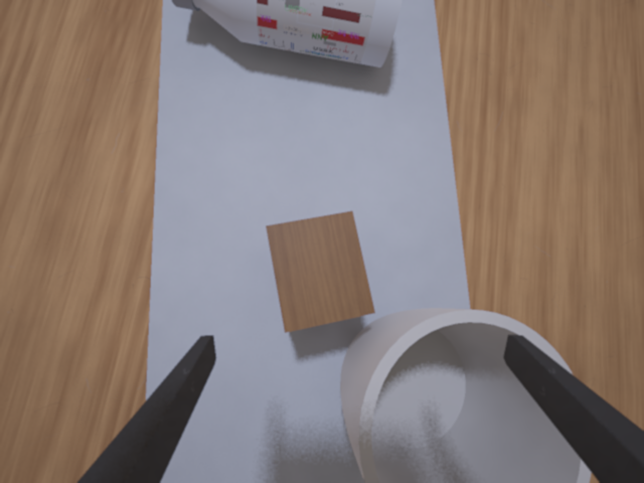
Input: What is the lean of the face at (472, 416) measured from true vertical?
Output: ~8 deg
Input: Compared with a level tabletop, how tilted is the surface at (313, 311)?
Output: ~0 deg
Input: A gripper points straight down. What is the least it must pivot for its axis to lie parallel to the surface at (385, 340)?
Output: ~1 deg
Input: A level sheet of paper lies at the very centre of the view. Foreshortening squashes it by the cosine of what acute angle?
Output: ~11 deg
